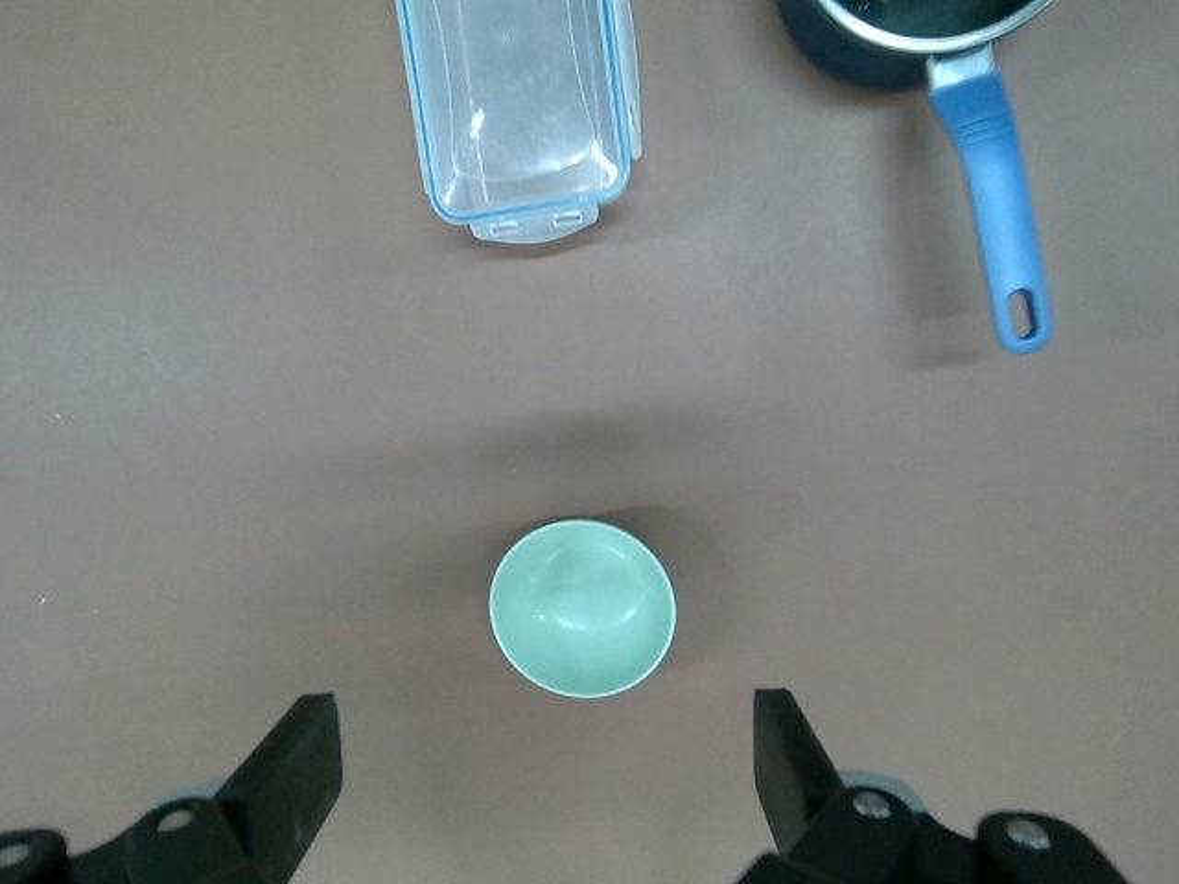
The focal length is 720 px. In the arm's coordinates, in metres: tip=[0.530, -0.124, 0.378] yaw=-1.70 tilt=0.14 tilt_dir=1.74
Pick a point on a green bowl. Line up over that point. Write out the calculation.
Green bowl: at (583, 599)
Spot straight below the gripper: (640, 445)
Error right in the image: about -0.045 m
Error up in the image: about -0.121 m
Image right, in the arm's axes = (cos(yaw), sin(yaw)) = (cos(-1.70), sin(-1.70)) = (-0.129, -0.992)
Image up, in the arm's axes = (-sin(yaw), cos(yaw)) = (0.992, -0.129)
Move = error right * image right + error up * image up = -0.045 * (-0.129, -0.992) + (-0.121) * (0.992, -0.129) = (-0.114, 0.060) m
New position = tip + move = (0.530, -0.124) + (-0.114, 0.060) = (0.416, -0.064) m
Length of the move = sqrt((-0.114)^2 + 0.060^2) = 0.129 m
Lined up before moving (within 0.02 m)? 0.129 >= 0.02, so no
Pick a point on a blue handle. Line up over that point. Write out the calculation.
Blue handle: at (971, 105)
Spot straight below the gripper: (640, 445)
Error right in the image: about 0.190 m
Error up in the image: about 0.210 m
Image right, in the arm's axes = (cos(yaw), sin(yaw)) = (cos(-1.70), sin(-1.70)) = (-0.129, -0.992)
Image up, in the arm's axes = (-sin(yaw), cos(yaw)) = (0.992, -0.129)
Move = error right * image right + error up * image up = 0.190 * (-0.129, -0.992) + 0.210 * (0.992, -0.129) = (0.184, -0.216) m
New position = tip + move = (0.530, -0.124) + (0.184, -0.216) = (0.714, -0.340) m
Length of the move = sqrt(0.184^2 + (-0.216)^2) = 0.284 m
Lined up before moving (within 0.02 m)? 0.284 >= 0.02, so no
